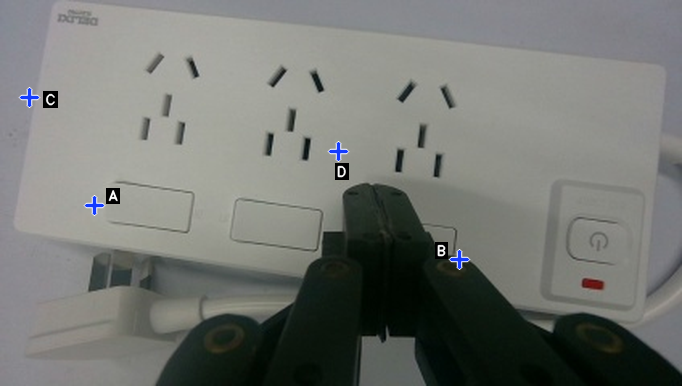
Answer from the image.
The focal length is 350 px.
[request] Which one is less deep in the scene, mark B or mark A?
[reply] mark B
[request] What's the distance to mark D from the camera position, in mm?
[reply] 117
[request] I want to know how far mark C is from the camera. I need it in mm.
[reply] 150
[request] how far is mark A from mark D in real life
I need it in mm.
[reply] 87
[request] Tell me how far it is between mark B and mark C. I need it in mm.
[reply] 186
